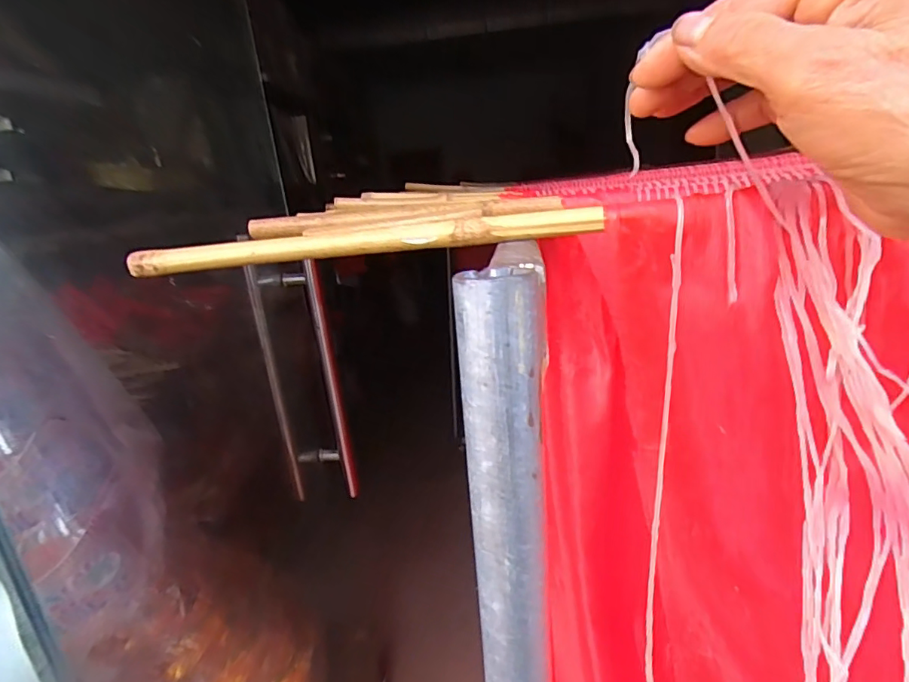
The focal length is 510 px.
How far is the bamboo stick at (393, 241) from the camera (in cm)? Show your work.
Opposite edges: (125, 266), (604, 220)
True size ≈ 22.7 cm
Size in pixels = sqrt((604 - 125)^2 + (266 - 220)^2) = 481 px
Distance from the camera = focal length * true size / size in pixels = 510 * 22.7 / 481 = 24.1 cm
